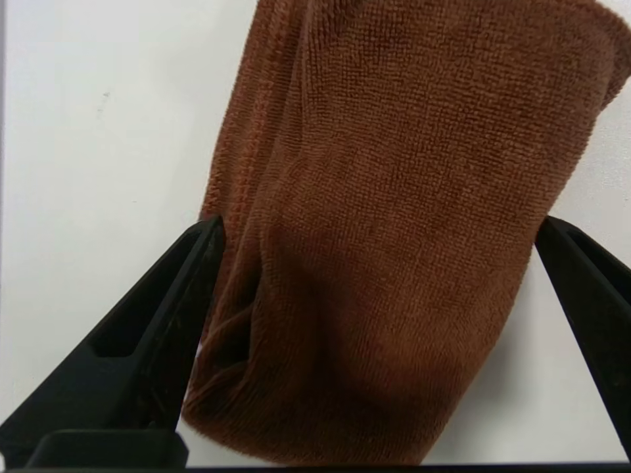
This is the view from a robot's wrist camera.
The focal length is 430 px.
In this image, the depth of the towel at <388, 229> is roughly 10.6 cm.
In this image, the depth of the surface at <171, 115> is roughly 18.0 cm.
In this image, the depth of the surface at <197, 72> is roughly 17.4 cm.
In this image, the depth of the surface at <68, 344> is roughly 21.1 cm.
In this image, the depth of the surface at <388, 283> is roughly 10.9 cm.
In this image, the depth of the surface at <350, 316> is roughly 11.7 cm.
